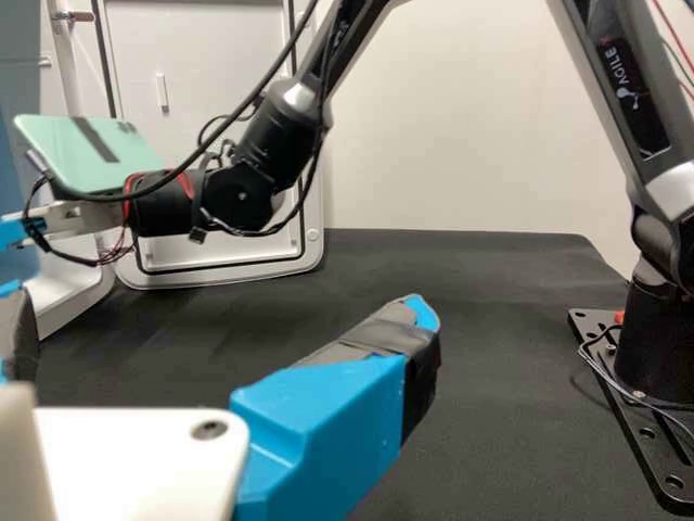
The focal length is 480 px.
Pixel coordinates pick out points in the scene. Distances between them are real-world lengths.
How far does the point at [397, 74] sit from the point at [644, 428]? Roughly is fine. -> 565 millimeters
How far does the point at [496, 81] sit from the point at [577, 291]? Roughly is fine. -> 331 millimeters
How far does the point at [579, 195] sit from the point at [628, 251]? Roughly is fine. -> 126 millimeters
